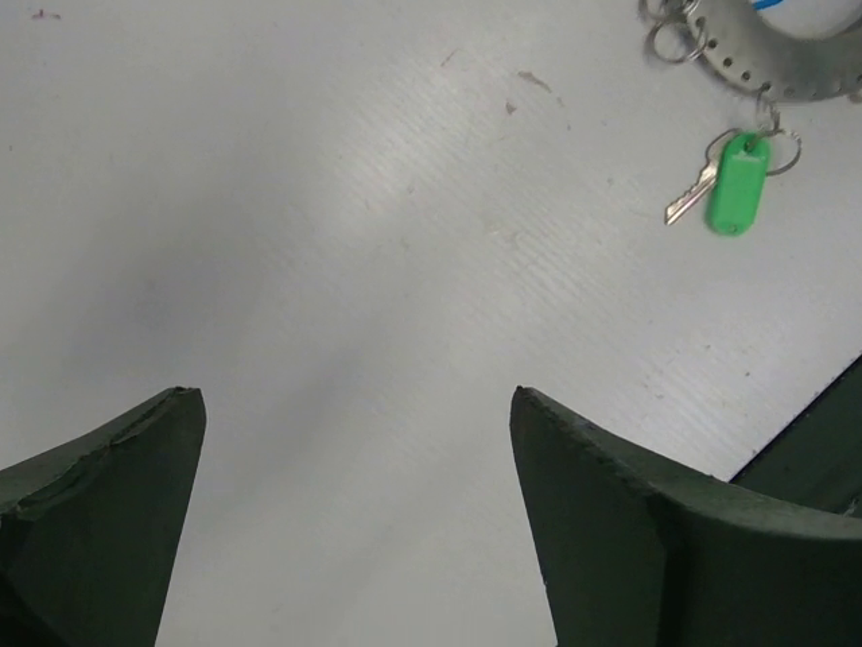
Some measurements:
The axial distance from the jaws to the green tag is 15.3 centimetres.
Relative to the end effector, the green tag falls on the right.
